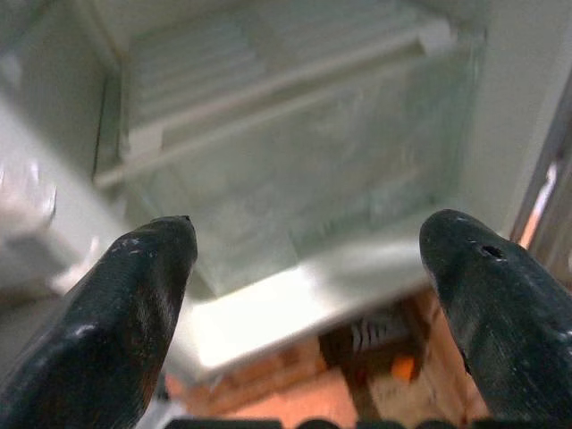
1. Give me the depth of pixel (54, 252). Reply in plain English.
The range from the camera to pixel (54, 252) is 24.3 cm.
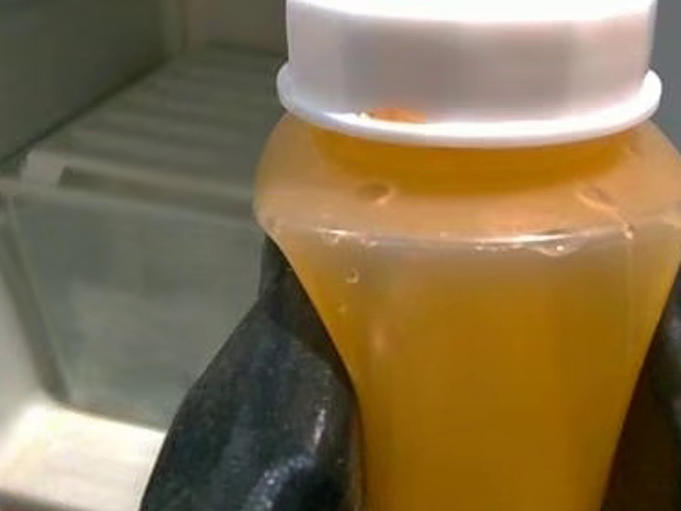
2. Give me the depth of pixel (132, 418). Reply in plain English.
The range from the camera to pixel (132, 418) is 67.7 cm.
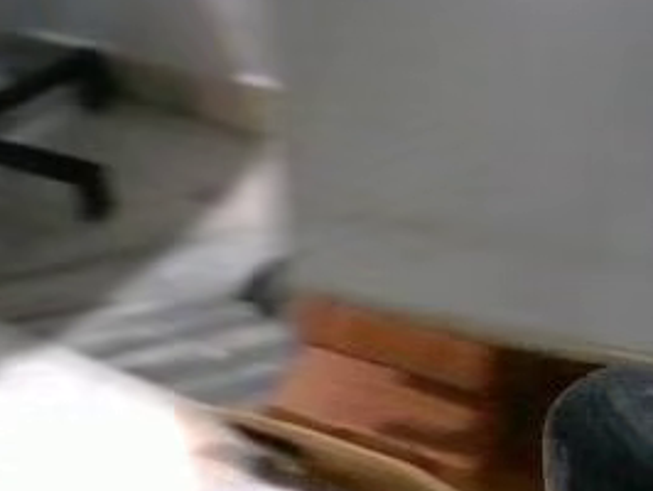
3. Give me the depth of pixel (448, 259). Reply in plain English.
The range from the camera to pixel (448, 259) is 87.3 cm.
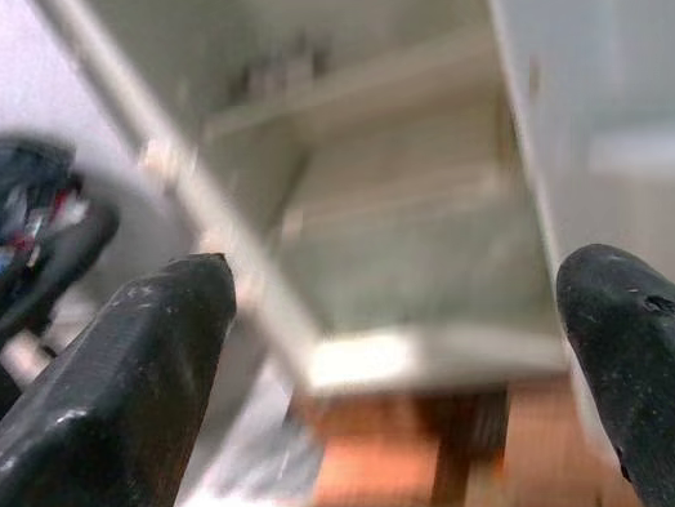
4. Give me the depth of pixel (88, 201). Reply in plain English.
The range from the camera to pixel (88, 201) is 112.1 cm.
